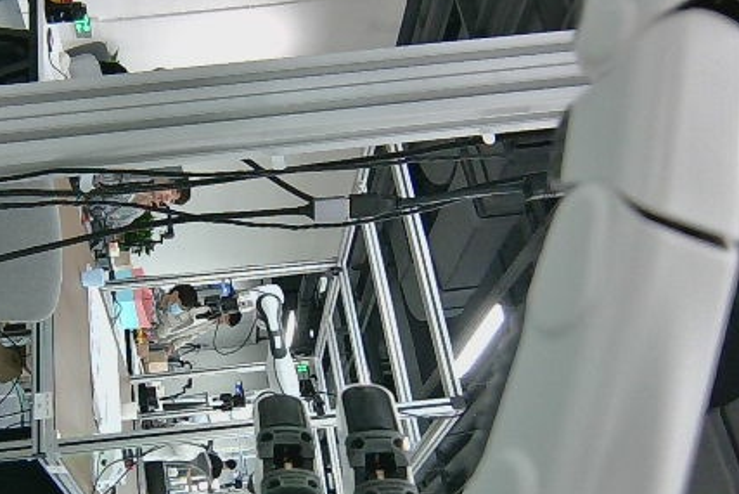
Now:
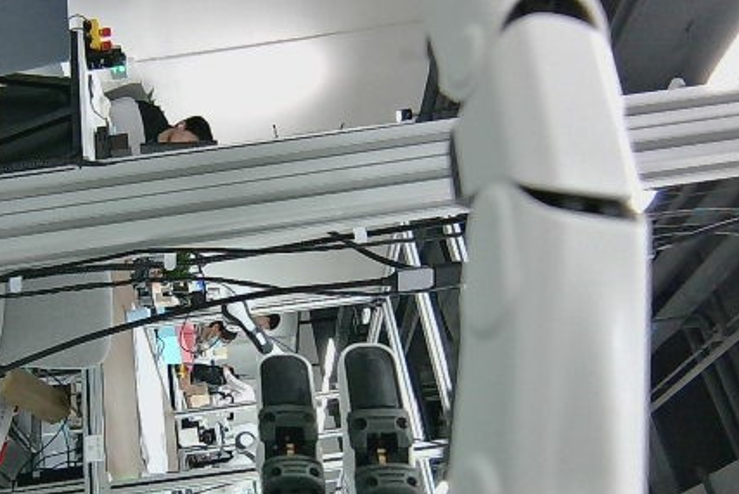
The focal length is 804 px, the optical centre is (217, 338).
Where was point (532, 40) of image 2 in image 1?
moved
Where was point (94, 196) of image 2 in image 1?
[16, 112]
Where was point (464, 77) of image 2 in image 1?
moved
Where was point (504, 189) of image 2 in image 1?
moved
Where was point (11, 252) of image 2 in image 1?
out of view
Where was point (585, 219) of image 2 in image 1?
moved
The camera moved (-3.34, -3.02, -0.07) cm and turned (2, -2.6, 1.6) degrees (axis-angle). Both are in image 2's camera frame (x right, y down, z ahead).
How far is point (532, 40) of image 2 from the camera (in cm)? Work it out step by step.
Same point in image 1: it moved, so can't triangulate
Depth ≈ 9.4 cm
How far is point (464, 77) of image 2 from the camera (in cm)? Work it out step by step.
Same point in image 1: it moved, so can't triangulate
Depth ≈ 10.1 cm
